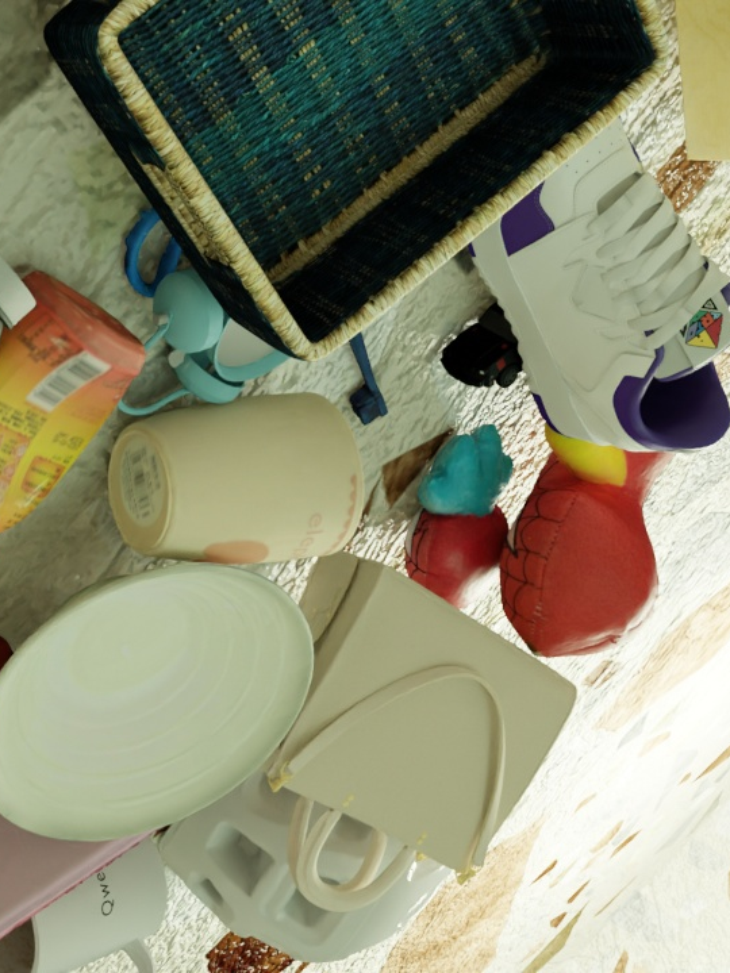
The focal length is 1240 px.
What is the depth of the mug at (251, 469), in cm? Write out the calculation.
Endpoints: (108, 498), (361, 463)
Real span: about 12.7 cm
Apparent span = sqrt((361 - 108)^2 + (498 - 463)^2) = 255 px
Depth = focal length * real span / apparent span = 1240 * 12.7 / 255 = 61.8 cm
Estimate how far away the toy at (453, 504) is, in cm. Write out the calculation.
Endpoints: (487, 423), (455, 606)
Real span: about 12.3 cm
Apparent span = sqrt((487 - 455)^2 + (606 - 423)^2) = 186 px
Depth = focal length * real span / apparent span = 1240 * 12.3 / 186 = 82.0 cm
